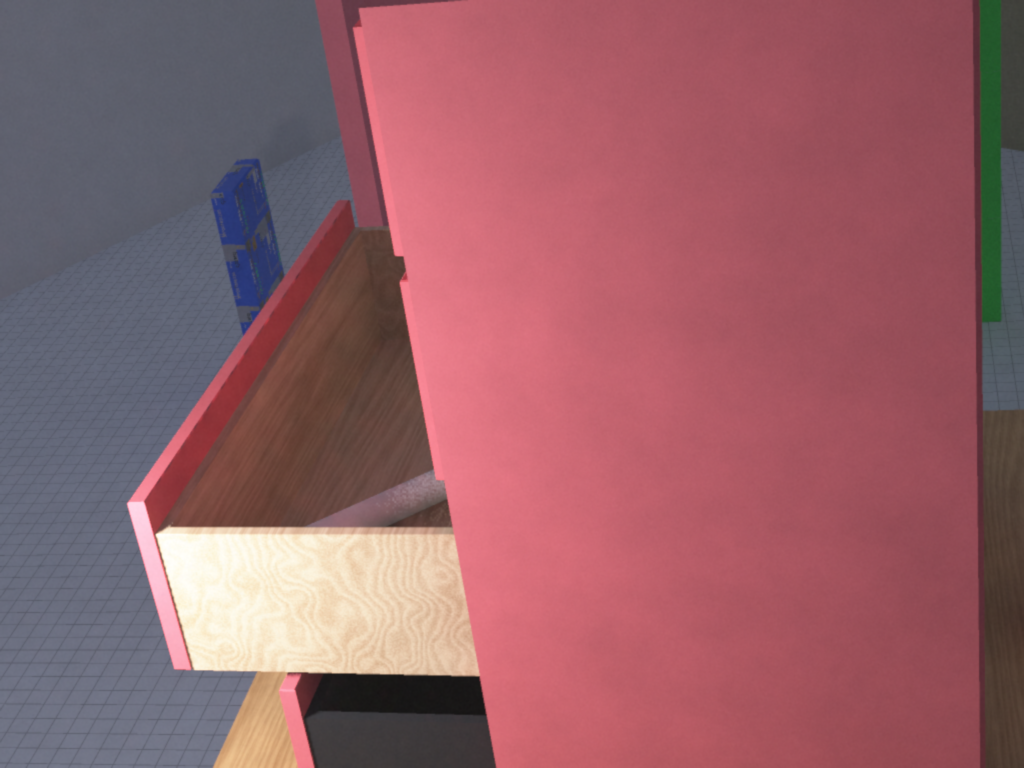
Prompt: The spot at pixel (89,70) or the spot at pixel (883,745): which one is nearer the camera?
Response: spot at pixel (883,745)

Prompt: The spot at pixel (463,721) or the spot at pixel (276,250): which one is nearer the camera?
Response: spot at pixel (463,721)

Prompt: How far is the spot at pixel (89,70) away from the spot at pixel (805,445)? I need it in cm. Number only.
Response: 387.7

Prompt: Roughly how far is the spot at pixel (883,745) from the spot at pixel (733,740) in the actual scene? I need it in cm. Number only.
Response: 9.4

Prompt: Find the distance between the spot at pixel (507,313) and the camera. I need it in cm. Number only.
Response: 100.0

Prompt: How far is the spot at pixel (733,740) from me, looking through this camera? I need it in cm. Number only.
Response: 112.4

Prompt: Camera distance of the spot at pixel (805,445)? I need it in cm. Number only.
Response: 100.5

